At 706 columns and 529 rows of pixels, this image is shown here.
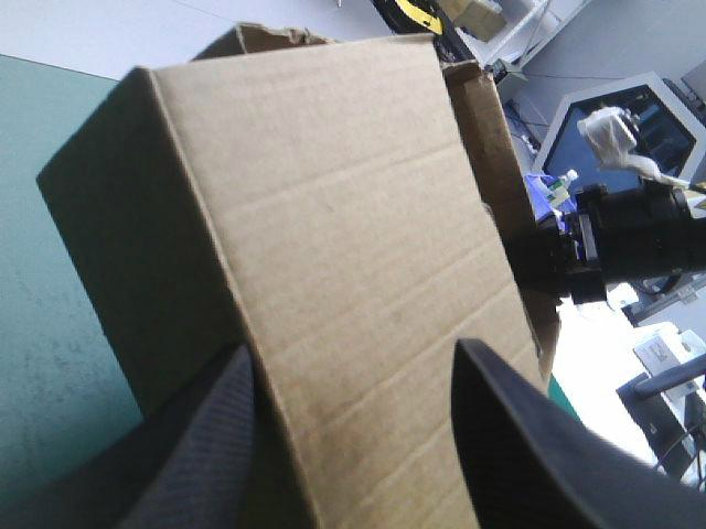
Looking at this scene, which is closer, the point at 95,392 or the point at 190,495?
the point at 190,495

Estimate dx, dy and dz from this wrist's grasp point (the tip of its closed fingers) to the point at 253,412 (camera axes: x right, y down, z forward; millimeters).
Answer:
(-22, 6, -4)

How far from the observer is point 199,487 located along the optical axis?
0.082 meters

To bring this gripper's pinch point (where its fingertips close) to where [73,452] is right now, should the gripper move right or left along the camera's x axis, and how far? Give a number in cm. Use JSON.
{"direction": "left", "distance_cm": 19.0}

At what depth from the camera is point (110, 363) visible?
43.3cm

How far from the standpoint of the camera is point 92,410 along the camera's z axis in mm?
403

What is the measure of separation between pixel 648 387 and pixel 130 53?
1279 mm

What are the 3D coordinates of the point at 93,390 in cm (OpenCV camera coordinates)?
(-19.1, 11.5, 41.2)

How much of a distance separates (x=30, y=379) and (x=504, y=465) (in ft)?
1.307

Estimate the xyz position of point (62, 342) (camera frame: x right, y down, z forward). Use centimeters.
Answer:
(-21.9, 8.0, 42.1)

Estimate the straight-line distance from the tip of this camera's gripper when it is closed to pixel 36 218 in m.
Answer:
0.448

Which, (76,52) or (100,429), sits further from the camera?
(76,52)

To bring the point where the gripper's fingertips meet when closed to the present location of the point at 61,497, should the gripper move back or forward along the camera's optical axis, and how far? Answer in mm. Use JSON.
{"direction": "back", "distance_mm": 55}

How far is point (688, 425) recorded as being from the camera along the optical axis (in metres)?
1.361

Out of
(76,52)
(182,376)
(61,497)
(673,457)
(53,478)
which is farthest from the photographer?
(673,457)

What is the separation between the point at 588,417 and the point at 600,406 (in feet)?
0.258

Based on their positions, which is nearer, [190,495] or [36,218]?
[190,495]

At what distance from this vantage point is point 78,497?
0.065 meters

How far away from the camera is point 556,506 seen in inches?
2.59

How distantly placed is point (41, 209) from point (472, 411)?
18.97 inches

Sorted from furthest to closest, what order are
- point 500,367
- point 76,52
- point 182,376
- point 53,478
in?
point 76,52 → point 53,478 → point 182,376 → point 500,367

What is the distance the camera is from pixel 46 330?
0.420 m

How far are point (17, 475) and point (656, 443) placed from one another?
1.247 m

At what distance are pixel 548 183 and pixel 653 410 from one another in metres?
0.974

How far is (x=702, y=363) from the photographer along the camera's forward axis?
127.8 centimetres

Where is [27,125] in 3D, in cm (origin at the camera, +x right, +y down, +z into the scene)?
(-30.9, -10.9, 53.0)

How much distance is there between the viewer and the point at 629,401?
4.028 feet
